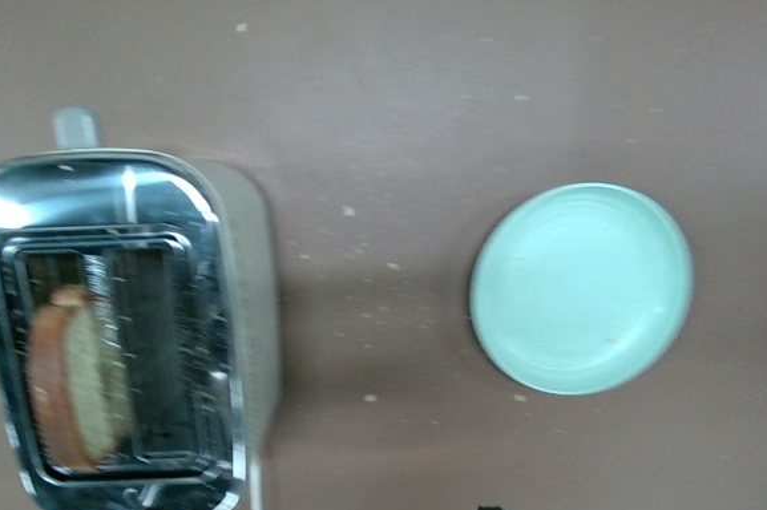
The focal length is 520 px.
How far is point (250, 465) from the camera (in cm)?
35.1
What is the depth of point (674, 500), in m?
0.56
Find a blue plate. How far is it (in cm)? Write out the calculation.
Pixel: (581, 284)
Endpoints: (471, 288), (690, 288)
Apparent span = 690 - 471 = 219 px
True span ~ 20.6 cm
Depth = focal length * true span / apparent span = 520 * 20.6 / 219 = 48.9 cm
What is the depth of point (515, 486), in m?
0.55
